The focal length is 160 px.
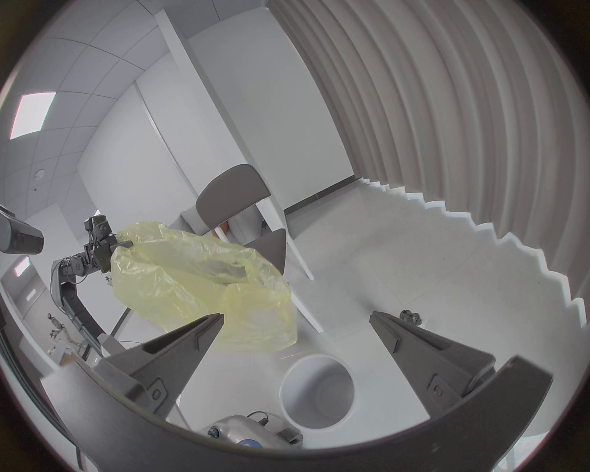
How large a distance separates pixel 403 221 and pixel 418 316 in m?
0.822

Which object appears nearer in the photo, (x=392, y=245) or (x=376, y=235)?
(x=392, y=245)

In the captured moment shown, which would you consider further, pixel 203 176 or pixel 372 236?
pixel 203 176

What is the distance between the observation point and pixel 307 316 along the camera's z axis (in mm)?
641

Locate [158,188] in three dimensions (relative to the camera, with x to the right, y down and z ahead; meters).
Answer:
(-1.965, -0.710, 1.832)

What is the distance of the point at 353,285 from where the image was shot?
84.0cm

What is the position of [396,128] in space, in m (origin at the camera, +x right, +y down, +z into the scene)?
(0.790, -0.834, 0.936)

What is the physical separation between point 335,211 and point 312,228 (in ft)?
1.089

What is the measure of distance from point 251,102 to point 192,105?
794 mm

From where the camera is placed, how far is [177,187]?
1889mm

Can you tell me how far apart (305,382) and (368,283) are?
575 mm

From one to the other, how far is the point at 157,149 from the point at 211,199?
6.610ft

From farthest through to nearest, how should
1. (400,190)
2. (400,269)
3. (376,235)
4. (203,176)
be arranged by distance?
(203,176)
(400,190)
(376,235)
(400,269)

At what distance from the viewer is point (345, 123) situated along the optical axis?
1559 mm

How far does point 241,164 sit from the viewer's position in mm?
681

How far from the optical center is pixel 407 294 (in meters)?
0.634

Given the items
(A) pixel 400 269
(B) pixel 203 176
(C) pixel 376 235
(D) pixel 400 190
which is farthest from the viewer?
(B) pixel 203 176

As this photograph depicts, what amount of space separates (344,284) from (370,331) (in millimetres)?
312

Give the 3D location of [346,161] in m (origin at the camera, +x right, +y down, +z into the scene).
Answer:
(0.733, -1.036, 2.001)

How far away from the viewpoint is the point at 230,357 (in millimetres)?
773

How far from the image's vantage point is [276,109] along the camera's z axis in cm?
163.5

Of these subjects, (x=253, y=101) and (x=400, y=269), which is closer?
(x=400, y=269)

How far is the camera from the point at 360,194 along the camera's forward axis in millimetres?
1719
